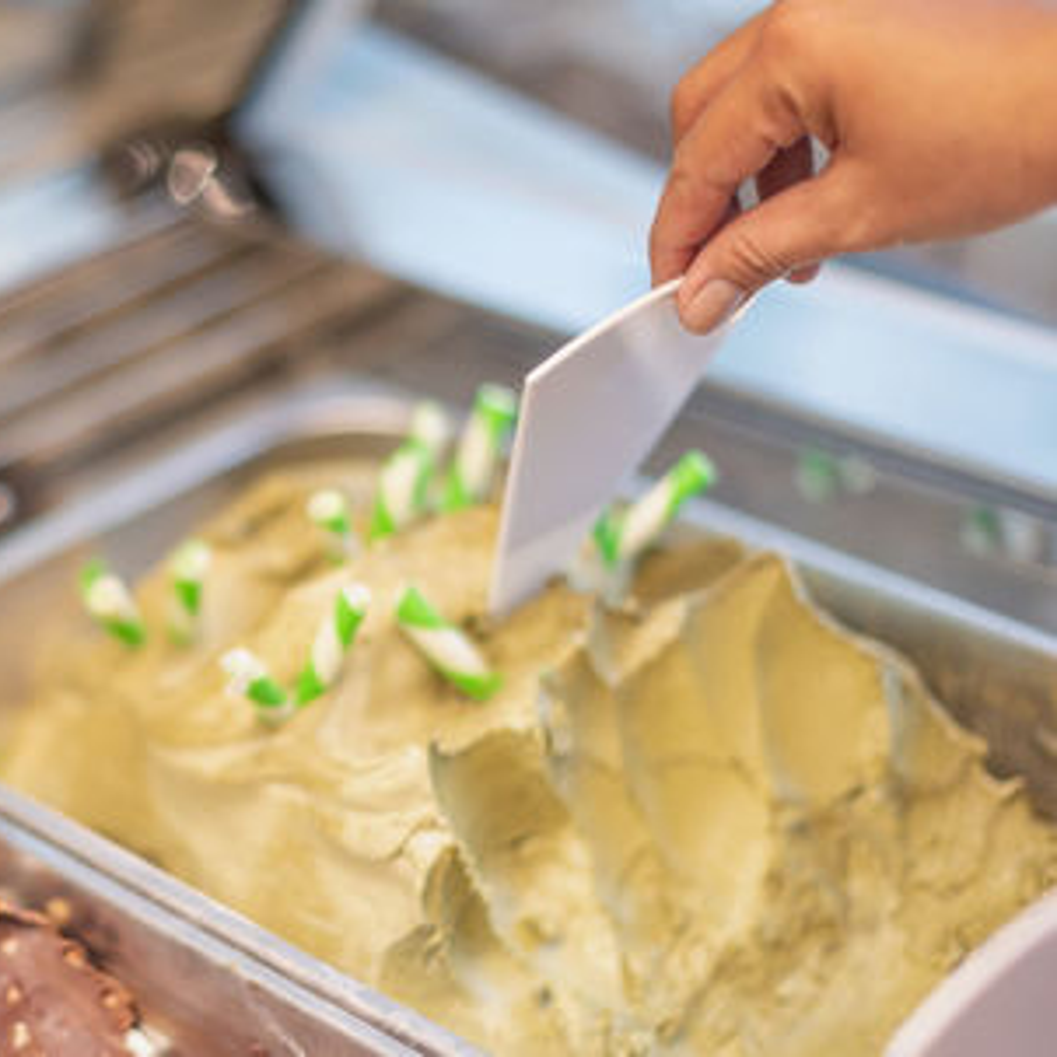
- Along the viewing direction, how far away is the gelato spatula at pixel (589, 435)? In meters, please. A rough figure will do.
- 0.85 m.
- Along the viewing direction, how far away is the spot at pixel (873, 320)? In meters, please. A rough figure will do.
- 1.07 m.
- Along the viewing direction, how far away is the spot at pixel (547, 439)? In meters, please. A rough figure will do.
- 0.84 m.
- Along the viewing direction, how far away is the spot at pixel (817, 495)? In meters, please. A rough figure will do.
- 1.01 m.
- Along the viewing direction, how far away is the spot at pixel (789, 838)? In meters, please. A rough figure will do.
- 0.89 m.
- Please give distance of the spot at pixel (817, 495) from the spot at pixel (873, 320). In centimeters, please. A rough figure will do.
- 10 cm.
